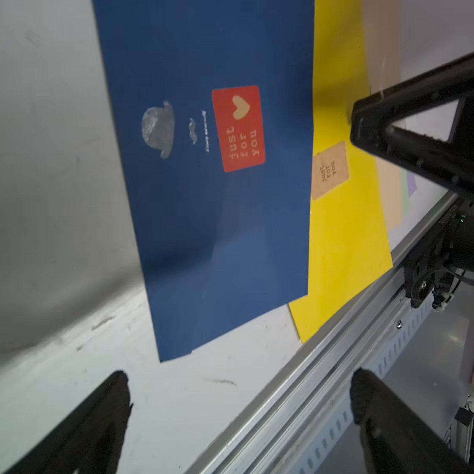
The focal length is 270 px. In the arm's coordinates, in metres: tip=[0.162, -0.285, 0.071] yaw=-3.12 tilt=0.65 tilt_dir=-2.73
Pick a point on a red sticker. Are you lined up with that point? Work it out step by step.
Red sticker: pixel (237, 127)
Spot straight below the gripper: (180, 308)
Offset right in the picture ≈ 0.038 m
Offset up in the picture ≈ 0.090 m
Picture right, in the arm's axes = (cos(yaw), sin(yaw)) = (cos(-3.12), sin(-3.12)) = (-1.000, -0.022)
Picture up, in the arm's axes = (-sin(yaw), cos(yaw)) = (0.022, -1.000)
Move = offset right × picture right + offset up × picture up = 0.038 × (-1.000, -0.022) + 0.090 × (0.022, -1.000) = (-0.036, -0.091) m
Target = tip + move = (0.162, -0.285) + (-0.036, -0.091) = (0.126, -0.376) m
Distance to move = √((-0.036)² + (-0.091)²) = 0.098 m
Lined up (within 0.02 m)? 0.098 ≥ 0.02, so no
